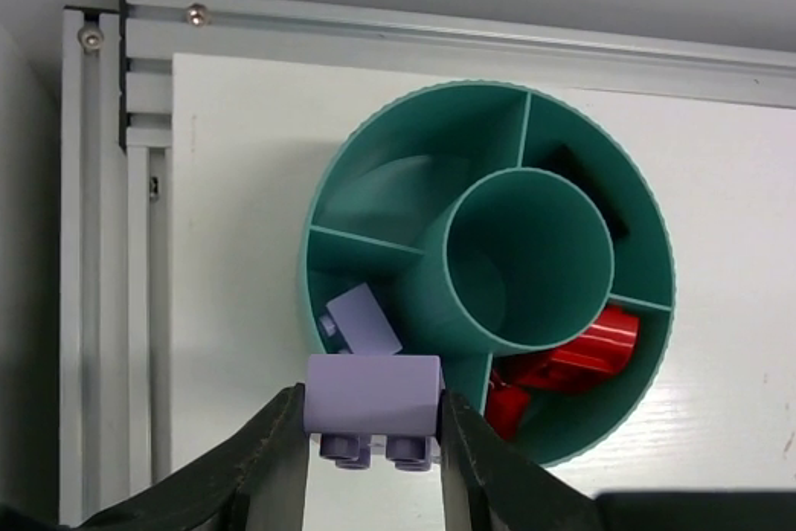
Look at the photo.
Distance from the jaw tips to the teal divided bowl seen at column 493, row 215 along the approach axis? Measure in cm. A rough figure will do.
About 11 cm
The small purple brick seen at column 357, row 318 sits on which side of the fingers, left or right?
Left
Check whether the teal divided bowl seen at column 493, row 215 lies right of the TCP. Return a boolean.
True
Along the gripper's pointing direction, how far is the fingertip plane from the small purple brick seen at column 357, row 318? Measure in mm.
About 77 mm
